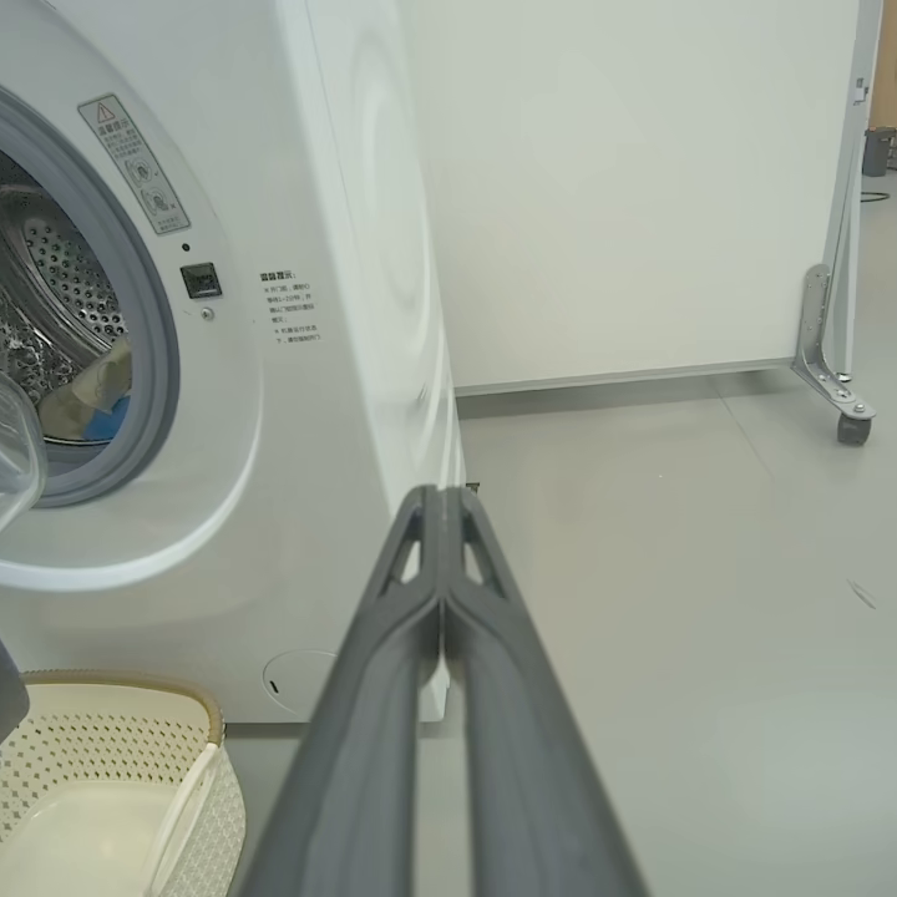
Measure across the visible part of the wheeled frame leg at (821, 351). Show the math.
Real span ~ 24.6 cm
Opposite edges: (803, 294), (851, 443)
Span in the image = sqrt((851 - 803)**2 + (443 - 294)**2) = 157 px
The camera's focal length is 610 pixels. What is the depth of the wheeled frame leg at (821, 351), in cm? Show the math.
Distance from the camera = focal length * real span / span in the image = 610 * 24.6 / 157 = 95.6 cm
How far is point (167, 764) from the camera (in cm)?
56.5
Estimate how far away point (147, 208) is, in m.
0.369
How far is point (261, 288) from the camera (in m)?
0.371
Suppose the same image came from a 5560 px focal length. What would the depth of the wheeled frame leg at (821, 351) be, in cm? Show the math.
Distance from the camera = focal length * real span / span in the image = 5560 * 24.6 / 157 = 871.2 cm
